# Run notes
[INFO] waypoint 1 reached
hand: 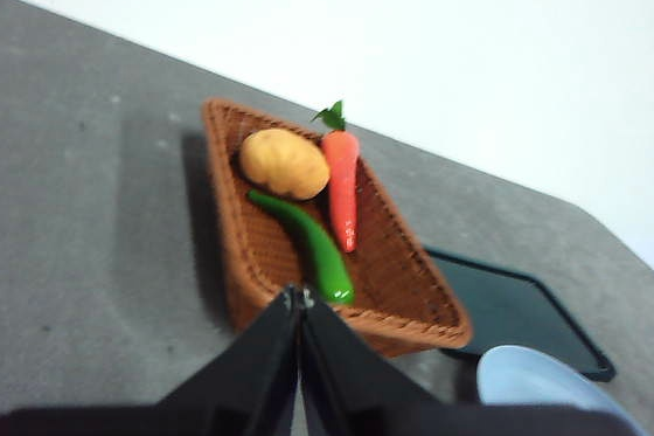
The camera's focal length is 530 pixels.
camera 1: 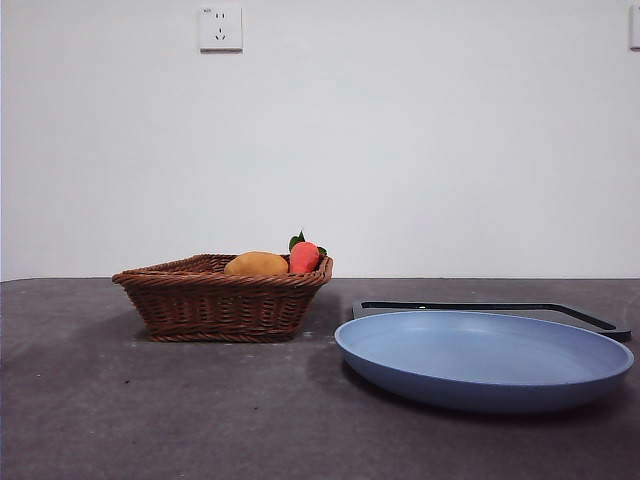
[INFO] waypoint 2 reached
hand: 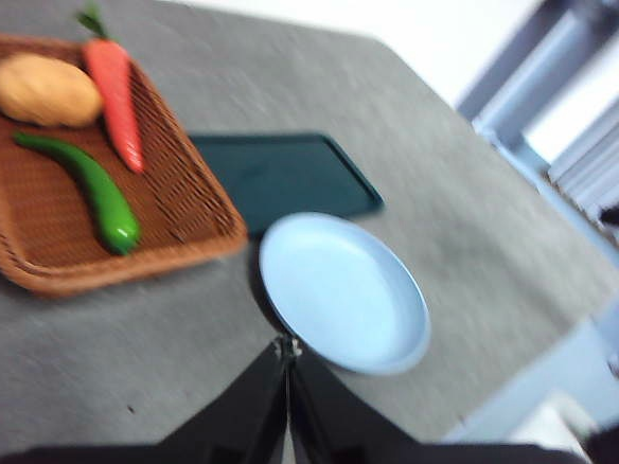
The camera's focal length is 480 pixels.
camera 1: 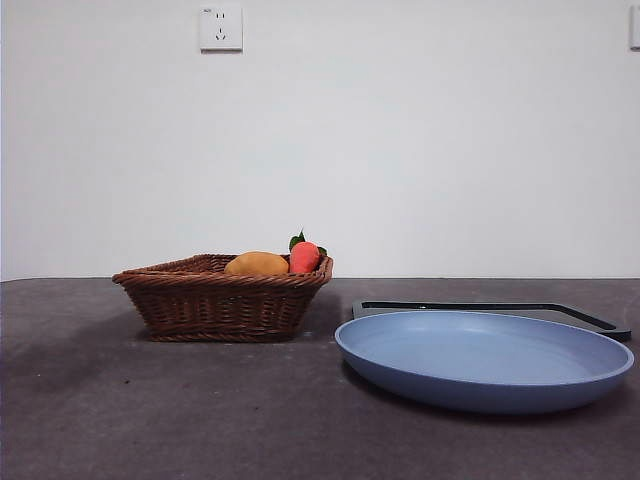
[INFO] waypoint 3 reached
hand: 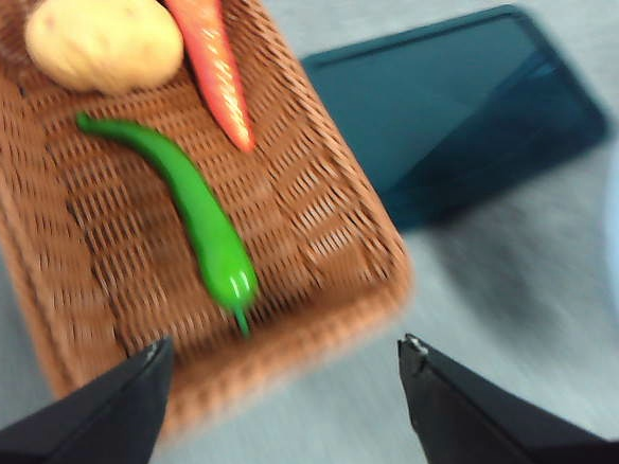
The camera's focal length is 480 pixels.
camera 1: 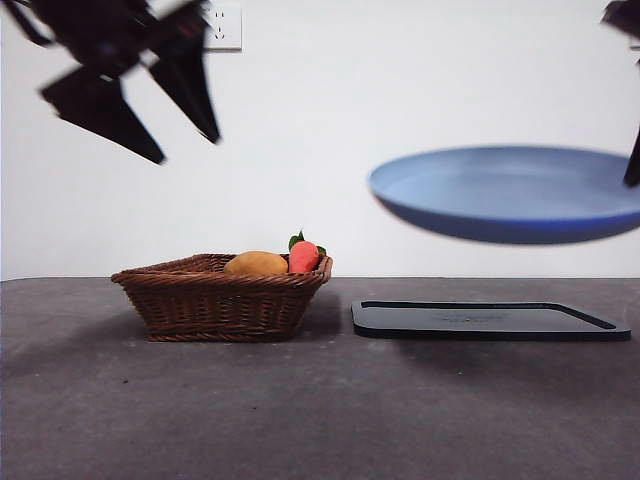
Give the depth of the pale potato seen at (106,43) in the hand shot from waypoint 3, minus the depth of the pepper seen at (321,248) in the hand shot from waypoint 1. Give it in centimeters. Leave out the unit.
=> -14.6
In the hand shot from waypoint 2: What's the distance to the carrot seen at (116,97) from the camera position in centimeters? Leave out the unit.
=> 47.5
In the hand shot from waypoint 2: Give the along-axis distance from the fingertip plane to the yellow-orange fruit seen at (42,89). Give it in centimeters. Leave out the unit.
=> 33.8
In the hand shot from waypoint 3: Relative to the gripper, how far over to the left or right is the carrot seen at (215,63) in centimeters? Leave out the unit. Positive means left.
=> 4.7
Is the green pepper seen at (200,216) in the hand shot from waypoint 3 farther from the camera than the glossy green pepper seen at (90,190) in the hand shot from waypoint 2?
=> no
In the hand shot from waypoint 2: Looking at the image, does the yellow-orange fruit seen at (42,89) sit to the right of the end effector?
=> no
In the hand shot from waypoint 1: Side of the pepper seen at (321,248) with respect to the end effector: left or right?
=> right
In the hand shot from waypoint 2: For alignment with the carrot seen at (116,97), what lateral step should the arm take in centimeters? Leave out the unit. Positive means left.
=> 16.8
